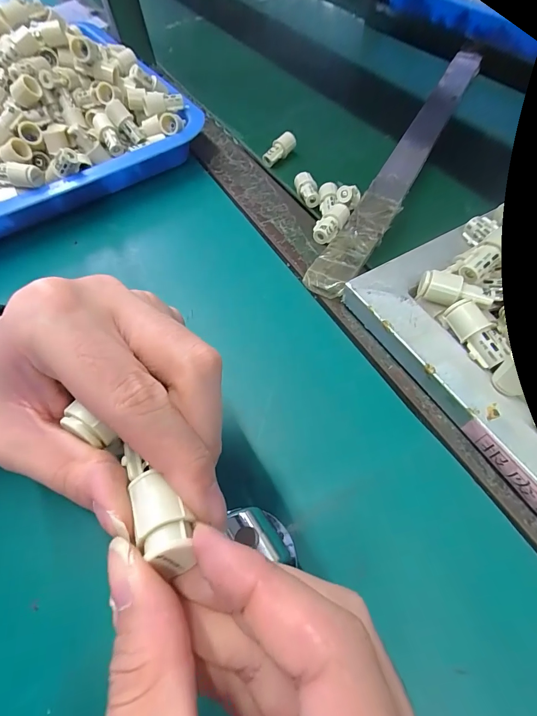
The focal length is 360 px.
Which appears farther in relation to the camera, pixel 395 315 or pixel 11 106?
pixel 11 106

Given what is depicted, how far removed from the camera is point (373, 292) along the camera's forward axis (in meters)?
0.25

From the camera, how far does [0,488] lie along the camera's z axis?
22.5 centimetres

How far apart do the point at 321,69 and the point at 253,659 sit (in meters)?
0.69

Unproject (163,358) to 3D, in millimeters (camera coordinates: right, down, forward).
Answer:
(-35, 0, 118)

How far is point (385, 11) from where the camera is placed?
635 mm

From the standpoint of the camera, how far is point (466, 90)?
1.514 ft

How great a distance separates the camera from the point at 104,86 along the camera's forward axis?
0.35 m

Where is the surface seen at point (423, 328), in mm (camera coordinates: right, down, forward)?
(100, -19, 228)

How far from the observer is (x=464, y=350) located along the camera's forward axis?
0.22 m

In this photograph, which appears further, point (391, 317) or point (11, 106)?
point (11, 106)

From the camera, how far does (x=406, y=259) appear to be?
26.1 cm

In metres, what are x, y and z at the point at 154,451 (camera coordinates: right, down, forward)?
(-0.034, 0.028, 0.105)

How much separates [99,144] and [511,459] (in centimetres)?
42.7

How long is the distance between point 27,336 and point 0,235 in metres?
0.31

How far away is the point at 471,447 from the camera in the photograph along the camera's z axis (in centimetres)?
20.9

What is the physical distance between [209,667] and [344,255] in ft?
0.86

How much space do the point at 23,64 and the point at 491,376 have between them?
0.47 m

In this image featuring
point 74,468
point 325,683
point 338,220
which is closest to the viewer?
point 325,683

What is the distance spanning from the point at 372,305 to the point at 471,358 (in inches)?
2.68

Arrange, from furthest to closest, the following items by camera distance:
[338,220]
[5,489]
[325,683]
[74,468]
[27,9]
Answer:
[27,9] > [338,220] > [5,489] > [74,468] > [325,683]

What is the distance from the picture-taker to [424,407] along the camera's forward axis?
224 millimetres

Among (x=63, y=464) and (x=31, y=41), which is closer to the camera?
(x=63, y=464)
